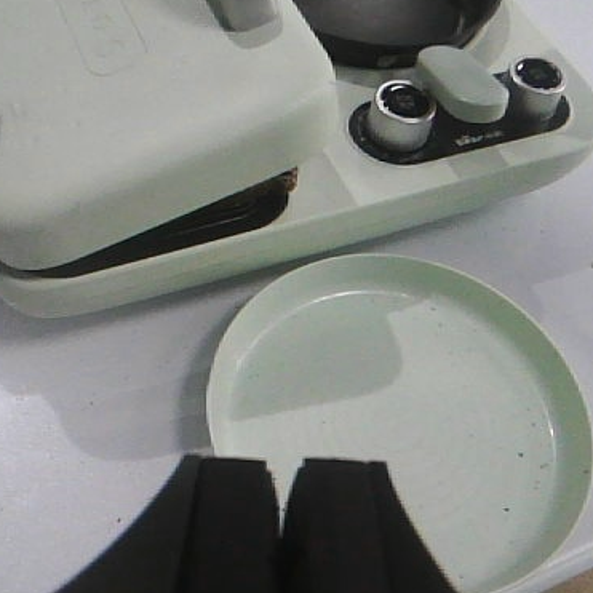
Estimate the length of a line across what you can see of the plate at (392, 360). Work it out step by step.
Real size: about 18.5 cm
Opposite edges: (240, 312), (583, 501)
Apparent size = sqrt((583 - 240)^2 + (501 - 312)^2) = 392 px
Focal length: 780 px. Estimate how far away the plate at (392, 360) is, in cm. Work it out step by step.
Depth = focal length * real size / apparent size = 780 * 18.5 / 392 = 36.8 cm
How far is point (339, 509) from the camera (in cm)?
10.0
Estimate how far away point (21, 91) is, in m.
0.33
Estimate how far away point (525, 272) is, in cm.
45.5
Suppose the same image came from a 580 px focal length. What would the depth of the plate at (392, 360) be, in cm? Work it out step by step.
Depth = focal length * real size / apparent size = 580 * 18.5 / 392 = 27.4 cm
